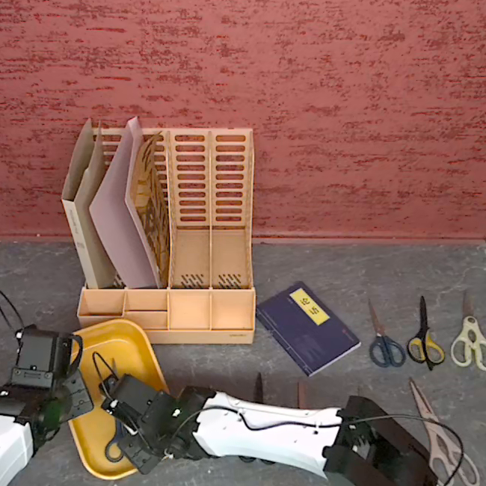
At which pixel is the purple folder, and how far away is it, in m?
(111, 210), 0.957 m
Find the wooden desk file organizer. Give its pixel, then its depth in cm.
(206, 294), 102.2 cm
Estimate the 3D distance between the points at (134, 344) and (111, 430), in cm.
15.4
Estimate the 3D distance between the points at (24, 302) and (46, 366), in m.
0.511
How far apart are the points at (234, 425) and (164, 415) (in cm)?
13.3
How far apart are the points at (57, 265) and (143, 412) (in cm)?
59.6
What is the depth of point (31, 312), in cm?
111.1
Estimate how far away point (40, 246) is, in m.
1.231
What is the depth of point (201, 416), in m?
0.649
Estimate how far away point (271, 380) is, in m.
1.023
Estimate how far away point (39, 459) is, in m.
0.910
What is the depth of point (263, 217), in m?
1.233
